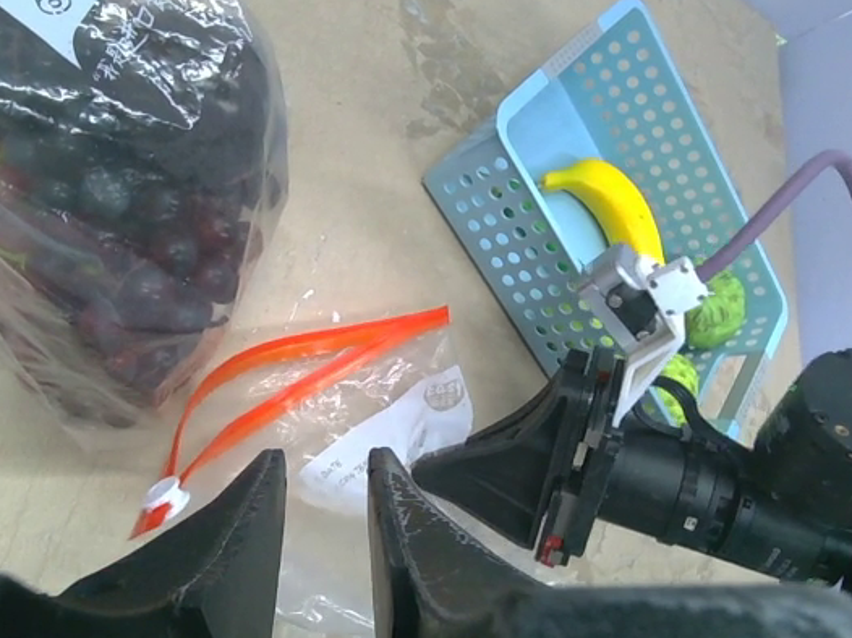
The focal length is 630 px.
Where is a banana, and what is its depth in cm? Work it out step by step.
Position in the image: (596, 182)
Opposite edges: (601, 223), (632, 185)
Apparent size = √((632 - 601)² + (223 - 185)²) = 49 px
Actual size ≈ 3.7 cm
Depth = focal length × actual size / apparent size = 630 × 3.7 / 49 = 47.6 cm
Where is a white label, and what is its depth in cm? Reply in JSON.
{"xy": [430, 420], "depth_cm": 39.2}
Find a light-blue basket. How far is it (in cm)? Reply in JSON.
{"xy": [609, 97], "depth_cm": 50.3}
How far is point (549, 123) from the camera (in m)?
0.504
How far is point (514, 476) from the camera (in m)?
0.331
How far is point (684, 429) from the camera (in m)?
0.302
